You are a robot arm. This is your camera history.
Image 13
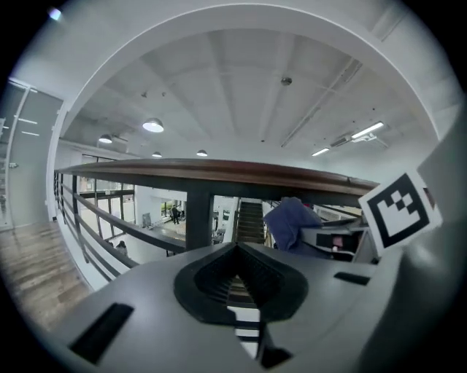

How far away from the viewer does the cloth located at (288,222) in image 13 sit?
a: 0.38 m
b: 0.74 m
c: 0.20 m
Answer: c
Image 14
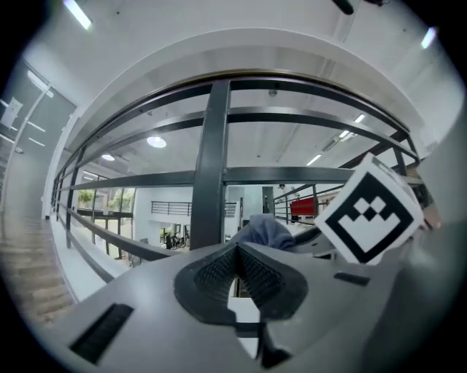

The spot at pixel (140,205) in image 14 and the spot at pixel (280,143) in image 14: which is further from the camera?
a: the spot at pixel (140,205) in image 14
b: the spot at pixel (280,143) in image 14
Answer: a
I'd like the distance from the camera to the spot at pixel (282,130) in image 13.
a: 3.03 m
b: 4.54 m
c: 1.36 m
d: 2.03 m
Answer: b
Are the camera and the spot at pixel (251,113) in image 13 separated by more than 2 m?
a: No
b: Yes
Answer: b
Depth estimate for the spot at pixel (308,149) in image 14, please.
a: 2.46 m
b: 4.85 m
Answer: b
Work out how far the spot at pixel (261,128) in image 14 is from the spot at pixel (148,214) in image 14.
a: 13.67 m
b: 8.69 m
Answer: b
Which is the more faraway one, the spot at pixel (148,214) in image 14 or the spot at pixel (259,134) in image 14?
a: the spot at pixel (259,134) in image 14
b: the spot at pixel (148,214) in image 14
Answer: b
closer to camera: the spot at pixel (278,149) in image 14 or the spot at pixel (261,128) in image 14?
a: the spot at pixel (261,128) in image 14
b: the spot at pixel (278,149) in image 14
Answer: a
